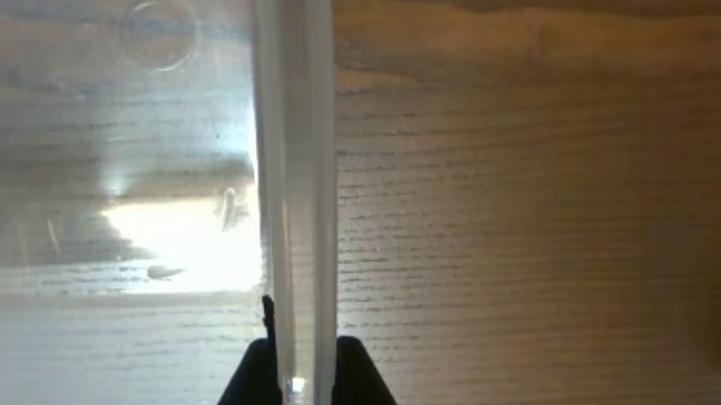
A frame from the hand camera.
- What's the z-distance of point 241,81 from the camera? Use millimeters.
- Approximately 169 millimeters.
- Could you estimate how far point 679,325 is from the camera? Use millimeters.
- About 225 millimeters from the camera.
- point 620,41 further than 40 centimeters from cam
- Nope
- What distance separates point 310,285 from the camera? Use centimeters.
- Its depth is about 19.8 centimeters.
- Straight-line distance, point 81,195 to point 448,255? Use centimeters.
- I get 11.5 centimeters.
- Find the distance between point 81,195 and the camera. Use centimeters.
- The depth is 17.9 centimeters.
